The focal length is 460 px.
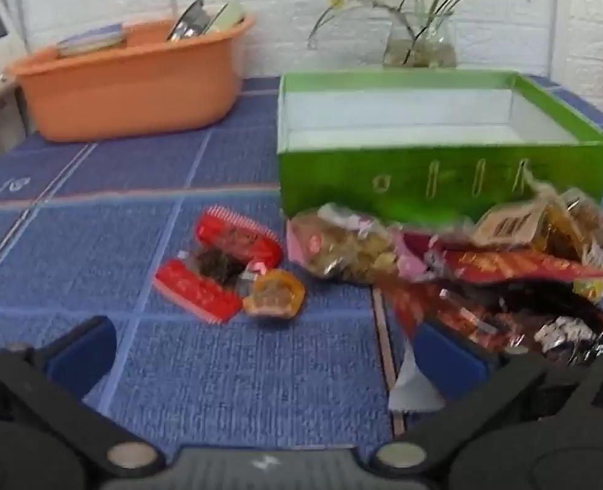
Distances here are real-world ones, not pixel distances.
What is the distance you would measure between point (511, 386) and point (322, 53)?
726mm

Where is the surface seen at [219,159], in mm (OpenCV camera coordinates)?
(-86, -89, 472)

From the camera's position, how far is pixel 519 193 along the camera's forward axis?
0.332m

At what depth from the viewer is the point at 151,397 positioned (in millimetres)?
233

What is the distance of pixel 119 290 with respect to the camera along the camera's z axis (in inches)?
12.07

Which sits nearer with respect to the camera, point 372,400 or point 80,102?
point 372,400

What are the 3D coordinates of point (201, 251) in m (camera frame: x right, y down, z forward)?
(-0.071, 0.005, 0.320)

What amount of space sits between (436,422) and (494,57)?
805mm

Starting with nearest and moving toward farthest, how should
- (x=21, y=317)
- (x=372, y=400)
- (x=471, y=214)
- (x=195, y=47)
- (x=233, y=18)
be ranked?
1. (x=372, y=400)
2. (x=21, y=317)
3. (x=471, y=214)
4. (x=195, y=47)
5. (x=233, y=18)

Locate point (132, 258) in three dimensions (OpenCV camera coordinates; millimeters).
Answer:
(-128, 12, 335)

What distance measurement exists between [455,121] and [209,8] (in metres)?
0.441

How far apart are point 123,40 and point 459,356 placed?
0.622 m

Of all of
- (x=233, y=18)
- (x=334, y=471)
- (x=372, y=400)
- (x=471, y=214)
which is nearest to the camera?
(x=334, y=471)

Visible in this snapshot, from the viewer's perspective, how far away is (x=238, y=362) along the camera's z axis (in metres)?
0.253

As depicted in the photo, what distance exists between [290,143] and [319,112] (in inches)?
2.06

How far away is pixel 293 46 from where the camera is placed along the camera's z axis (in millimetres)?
713

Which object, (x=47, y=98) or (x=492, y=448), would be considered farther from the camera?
(x=47, y=98)

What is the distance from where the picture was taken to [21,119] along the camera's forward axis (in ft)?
2.422

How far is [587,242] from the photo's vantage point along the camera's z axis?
253mm

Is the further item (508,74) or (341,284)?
(508,74)

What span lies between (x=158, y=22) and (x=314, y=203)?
0.530 meters

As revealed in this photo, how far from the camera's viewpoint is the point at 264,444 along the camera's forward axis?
21.0 centimetres

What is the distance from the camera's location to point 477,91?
1.606ft
